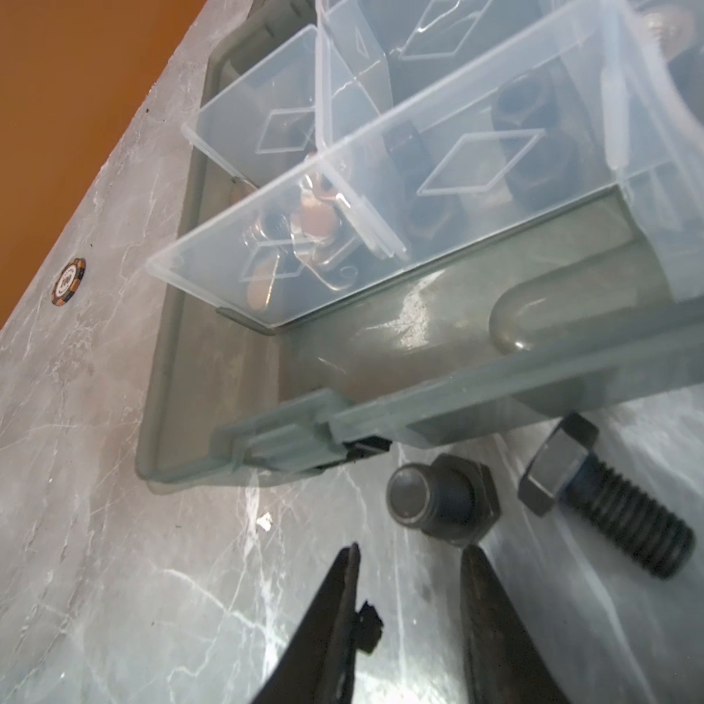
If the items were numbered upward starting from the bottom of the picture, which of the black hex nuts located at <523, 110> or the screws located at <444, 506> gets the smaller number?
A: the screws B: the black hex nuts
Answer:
A
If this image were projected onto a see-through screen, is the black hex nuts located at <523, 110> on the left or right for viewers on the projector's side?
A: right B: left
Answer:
A
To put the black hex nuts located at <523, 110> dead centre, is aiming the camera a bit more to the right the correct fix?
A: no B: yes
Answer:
B
